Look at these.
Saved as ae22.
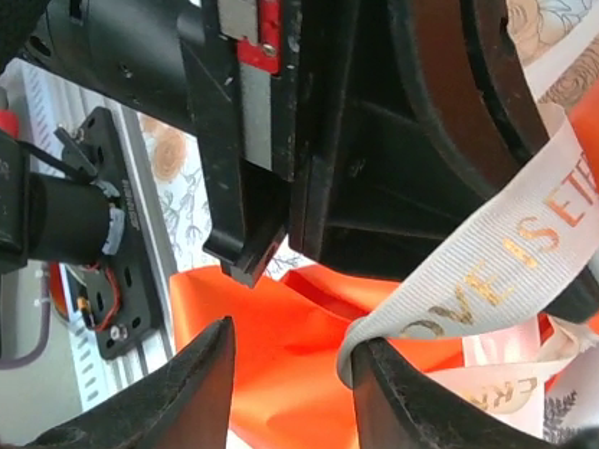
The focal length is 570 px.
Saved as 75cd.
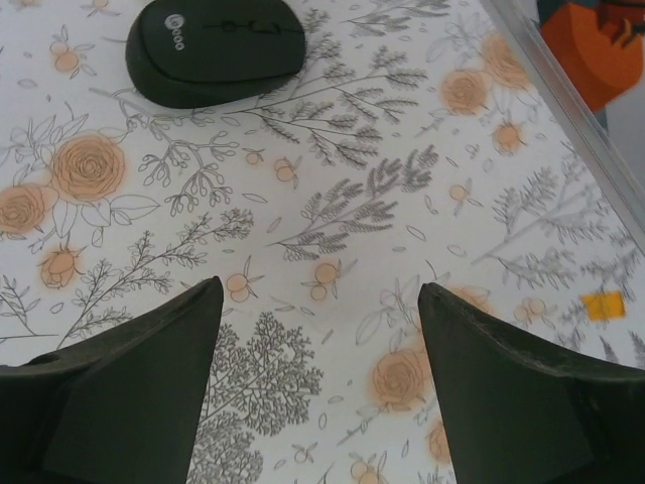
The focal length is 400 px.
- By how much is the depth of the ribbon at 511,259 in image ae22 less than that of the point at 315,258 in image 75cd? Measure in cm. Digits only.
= 9.6
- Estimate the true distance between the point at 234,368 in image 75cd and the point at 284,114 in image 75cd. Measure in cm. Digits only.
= 14.3
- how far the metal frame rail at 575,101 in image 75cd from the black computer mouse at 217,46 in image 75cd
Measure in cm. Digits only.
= 23.1
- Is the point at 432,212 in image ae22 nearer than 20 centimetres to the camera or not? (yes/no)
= yes
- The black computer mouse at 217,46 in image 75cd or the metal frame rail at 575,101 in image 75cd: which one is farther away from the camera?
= metal frame rail
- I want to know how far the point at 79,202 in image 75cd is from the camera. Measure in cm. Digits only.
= 21.2
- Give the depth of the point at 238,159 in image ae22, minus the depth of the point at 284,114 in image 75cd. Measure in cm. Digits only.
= -11.0
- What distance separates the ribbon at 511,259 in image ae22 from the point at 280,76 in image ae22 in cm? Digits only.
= 6.3
